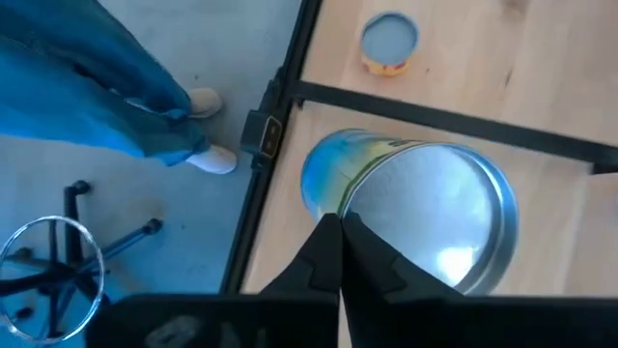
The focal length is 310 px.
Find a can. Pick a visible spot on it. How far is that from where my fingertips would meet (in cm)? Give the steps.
Where the fingertips would meet: at (341, 226), depth ≈ 10.9 cm
Can: at (389, 38), depth ≈ 34.3 cm
Ahead = object depth - fingertip depth = 34.3 - 10.9 = 23.4 cm
Right of the fingertips ≈ 7.5 cm
Down from the fingertips ≈ -16.7 cm
Total distance = sqrt(ahead^2 + right^2 + down^2) = sqrt(23.4^2 + 7.5^2 + (-16.7)^2) = 29.7 cm
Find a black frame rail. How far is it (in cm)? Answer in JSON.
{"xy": [591, 153], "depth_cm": 17.6}
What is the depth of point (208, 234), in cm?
120.0
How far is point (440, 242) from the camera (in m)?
0.128
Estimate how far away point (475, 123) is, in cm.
19.4
